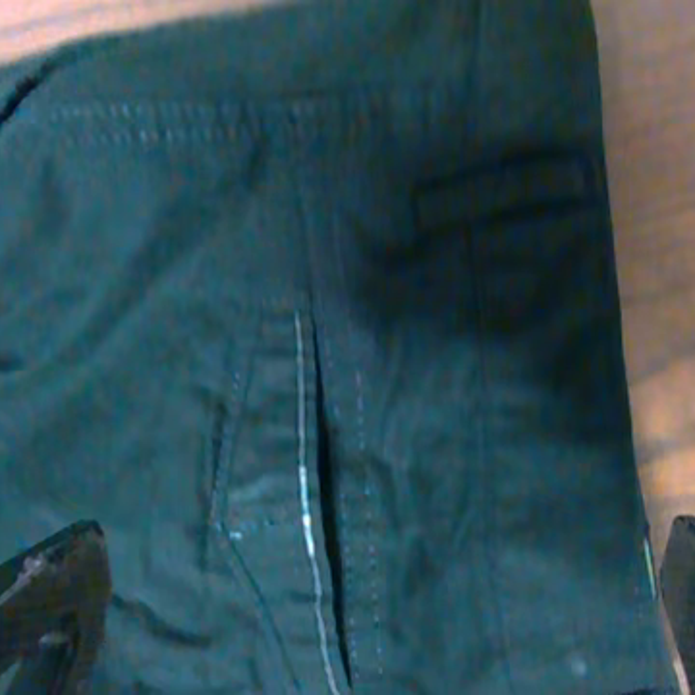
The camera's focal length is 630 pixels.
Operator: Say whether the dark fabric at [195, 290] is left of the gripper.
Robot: yes
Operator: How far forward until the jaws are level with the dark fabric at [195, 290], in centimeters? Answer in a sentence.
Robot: Depth-wise, along the approach, the dark fabric at [195, 290] lies in front of the fingers by 10 centimeters.
